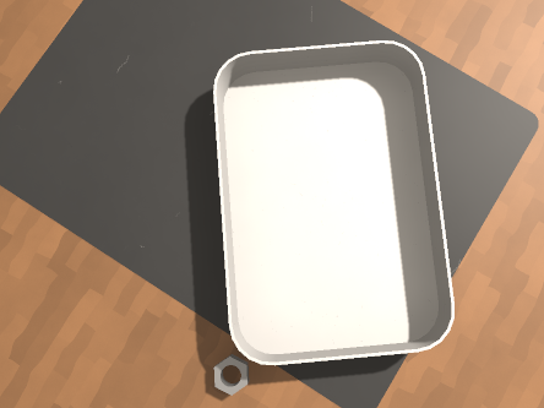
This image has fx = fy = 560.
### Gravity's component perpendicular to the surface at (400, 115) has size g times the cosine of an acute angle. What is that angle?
0°

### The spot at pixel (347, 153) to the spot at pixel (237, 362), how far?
19 cm

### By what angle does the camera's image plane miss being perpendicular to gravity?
8°

